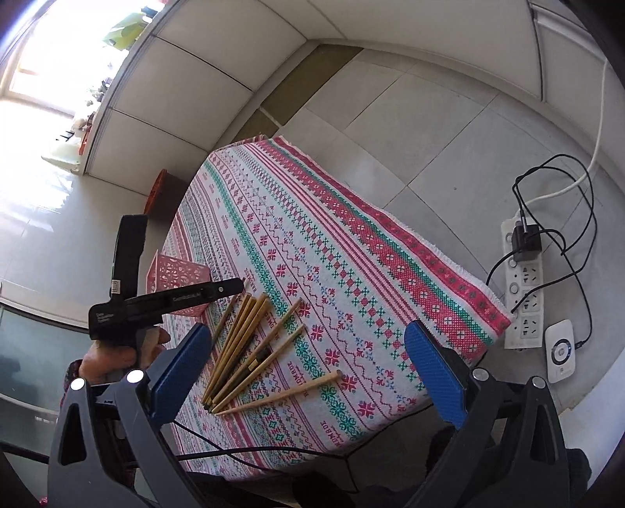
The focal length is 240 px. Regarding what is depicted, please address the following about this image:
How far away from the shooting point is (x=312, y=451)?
184 millimetres

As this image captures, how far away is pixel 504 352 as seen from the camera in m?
0.272

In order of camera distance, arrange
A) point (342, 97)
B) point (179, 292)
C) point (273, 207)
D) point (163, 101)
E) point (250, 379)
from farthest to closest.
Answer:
point (163, 101)
point (342, 97)
point (273, 207)
point (250, 379)
point (179, 292)

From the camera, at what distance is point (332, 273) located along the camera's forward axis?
222 millimetres

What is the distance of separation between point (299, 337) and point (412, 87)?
2.236 ft

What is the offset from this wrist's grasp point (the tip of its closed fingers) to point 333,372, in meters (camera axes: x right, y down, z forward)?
(0.021, 0.063, 0.063)

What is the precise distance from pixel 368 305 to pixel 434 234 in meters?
0.301

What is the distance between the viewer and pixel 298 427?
203mm

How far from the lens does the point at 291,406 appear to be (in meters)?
0.215

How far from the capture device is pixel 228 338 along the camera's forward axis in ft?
0.992

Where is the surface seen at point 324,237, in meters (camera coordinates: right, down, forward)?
(0.015, -0.020, 0.237)

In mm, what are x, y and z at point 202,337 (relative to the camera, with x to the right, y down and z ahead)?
(-48, 36, 97)

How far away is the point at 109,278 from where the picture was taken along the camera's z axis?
688 millimetres

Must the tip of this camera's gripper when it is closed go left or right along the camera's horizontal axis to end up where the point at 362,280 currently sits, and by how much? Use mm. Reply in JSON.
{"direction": "right", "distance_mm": 44}

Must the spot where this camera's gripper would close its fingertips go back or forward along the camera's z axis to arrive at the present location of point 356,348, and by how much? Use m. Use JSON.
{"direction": "forward", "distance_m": 0.059}

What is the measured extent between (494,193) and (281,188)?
0.383 m

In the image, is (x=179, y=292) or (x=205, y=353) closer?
(x=205, y=353)

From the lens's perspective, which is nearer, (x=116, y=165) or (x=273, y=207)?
(x=273, y=207)

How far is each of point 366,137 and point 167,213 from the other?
36.90 inches

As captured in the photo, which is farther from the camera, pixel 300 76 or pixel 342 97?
pixel 300 76

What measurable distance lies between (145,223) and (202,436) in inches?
14.83

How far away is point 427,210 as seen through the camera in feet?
1.401

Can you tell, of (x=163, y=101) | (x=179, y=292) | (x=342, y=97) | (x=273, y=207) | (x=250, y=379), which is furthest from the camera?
(x=163, y=101)

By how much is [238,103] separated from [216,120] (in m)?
0.141

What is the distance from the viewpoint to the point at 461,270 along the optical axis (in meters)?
0.163

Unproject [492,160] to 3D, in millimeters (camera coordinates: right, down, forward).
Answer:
(364, -194, 343)

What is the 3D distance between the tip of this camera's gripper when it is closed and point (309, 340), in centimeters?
10.2
